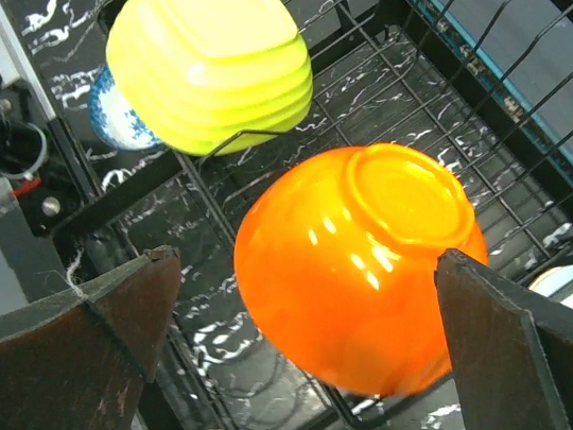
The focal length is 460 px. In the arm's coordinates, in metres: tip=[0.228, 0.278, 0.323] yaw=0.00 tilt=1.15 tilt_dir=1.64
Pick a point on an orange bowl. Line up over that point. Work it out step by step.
Orange bowl: pixel (351, 226)
Going straight down, the gripper lands at: (313, 263)
Offset right in the image ≈ 0.014 m
Offset up in the image ≈ 0.012 m
Image right, in the arm's axes = (cos(yaw), sin(yaw)) = (cos(0.00), sin(0.00)) = (1.000, 0.000)
Image up, in the arm's axes = (-sin(yaw), cos(yaw)) = (0.000, 1.000)
Move = offset right × image right + offset up × image up = 0.014 × (1.000, 0.000) + 0.012 × (0.000, 1.000) = (0.014, 0.012) m
Goal = tip + move = (0.228, 0.278) + (0.014, 0.012) = (0.242, 0.290) m
Distance to move = √(0.014² + 0.012²) = 0.018 m
Lined up to begin with (within 0.02 m)? 0.018 < 0.02, so yes
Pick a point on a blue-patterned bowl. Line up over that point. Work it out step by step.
Blue-patterned bowl: pixel (120, 129)
Going straight down, the gripper lands at: (313, 263)
Offset right in the image ≈ -0.259 m
Offset up in the image ≈ 0.186 m
Image right, in the arm's axes = (cos(yaw), sin(yaw)) = (cos(0.00), sin(0.00)) = (1.000, 0.000)
Image up, in the arm's axes = (-sin(yaw), cos(yaw)) = (0.000, 1.000)
Move = offset right × image right + offset up × image up = -0.259 × (1.000, 0.000) + 0.186 × (0.000, 1.000) = (-0.259, 0.186) m
Goal = tip + move = (0.228, 0.278) + (-0.259, 0.186) = (-0.031, 0.464) m
Distance to move = √((-0.259)² + 0.186²) = 0.319 m
Lined up to begin with (within 0.02 m)? 0.319 ≥ 0.02, so no
